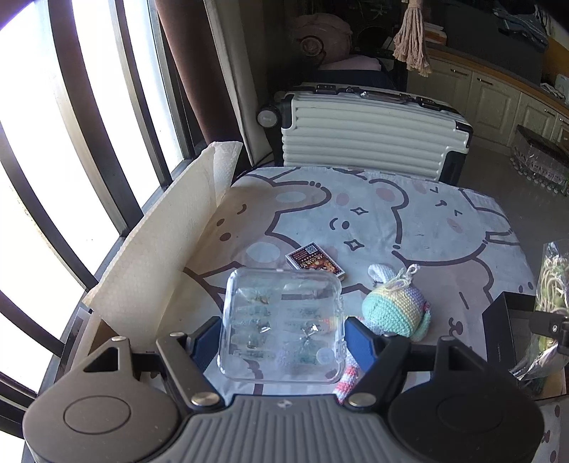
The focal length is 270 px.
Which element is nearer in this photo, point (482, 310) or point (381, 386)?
point (381, 386)

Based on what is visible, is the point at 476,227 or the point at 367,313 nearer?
the point at 367,313

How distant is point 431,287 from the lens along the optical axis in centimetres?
38.8

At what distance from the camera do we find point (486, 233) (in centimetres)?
45.5

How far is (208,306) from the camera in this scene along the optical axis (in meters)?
0.395

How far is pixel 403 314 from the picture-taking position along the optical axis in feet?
0.956

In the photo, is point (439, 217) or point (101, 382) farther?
point (439, 217)

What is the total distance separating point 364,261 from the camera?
1.434 ft

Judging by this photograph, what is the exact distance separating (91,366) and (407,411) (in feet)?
0.310

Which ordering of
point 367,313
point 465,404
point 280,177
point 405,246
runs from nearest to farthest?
point 465,404 → point 367,313 → point 405,246 → point 280,177

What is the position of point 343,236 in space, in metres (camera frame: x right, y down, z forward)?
(0.105, -0.016, 0.478)

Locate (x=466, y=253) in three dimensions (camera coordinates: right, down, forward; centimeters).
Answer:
(34.9, 1.5, 42.8)

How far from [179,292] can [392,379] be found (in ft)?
1.346

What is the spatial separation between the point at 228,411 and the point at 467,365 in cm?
7.6

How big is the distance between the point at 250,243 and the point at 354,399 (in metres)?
0.435

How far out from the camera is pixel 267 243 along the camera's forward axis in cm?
47.8

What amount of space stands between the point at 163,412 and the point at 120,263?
0.301m

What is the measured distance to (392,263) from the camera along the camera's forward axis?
43.0 centimetres

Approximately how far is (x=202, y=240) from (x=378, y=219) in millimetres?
345

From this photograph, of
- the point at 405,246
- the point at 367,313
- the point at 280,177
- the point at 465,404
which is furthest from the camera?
the point at 280,177

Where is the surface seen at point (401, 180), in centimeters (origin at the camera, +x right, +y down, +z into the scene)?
(28.1, -15.6, 59.0)

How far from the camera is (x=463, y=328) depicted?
1.083ft

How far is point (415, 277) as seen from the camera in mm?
405
